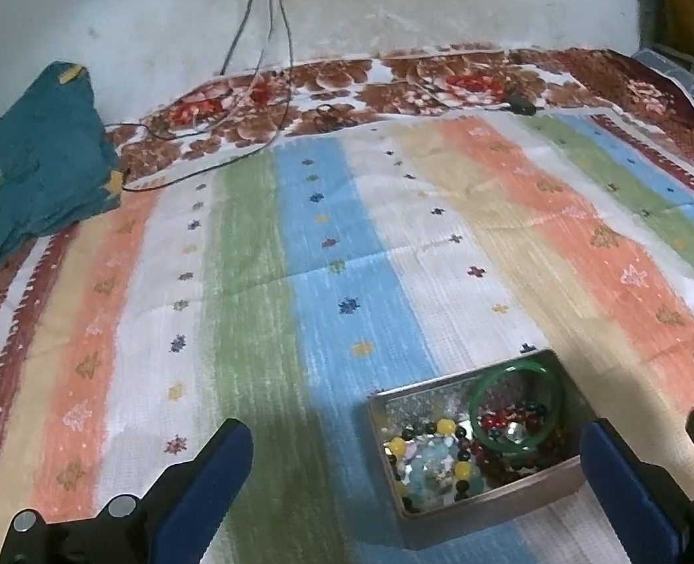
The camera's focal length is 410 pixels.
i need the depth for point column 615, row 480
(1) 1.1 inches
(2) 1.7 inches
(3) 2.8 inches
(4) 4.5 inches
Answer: (3)
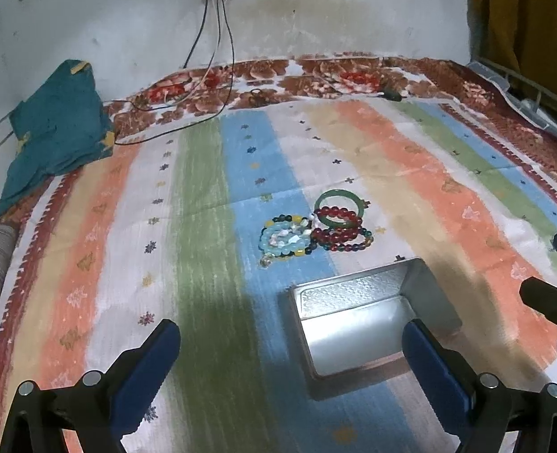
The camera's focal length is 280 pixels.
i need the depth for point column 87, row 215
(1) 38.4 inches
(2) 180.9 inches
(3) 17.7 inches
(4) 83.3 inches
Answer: (3)
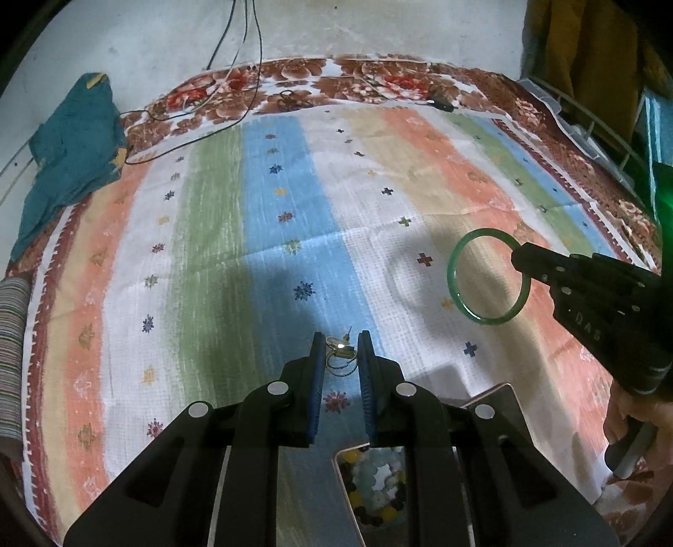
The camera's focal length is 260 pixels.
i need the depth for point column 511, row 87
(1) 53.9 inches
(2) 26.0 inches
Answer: (2)
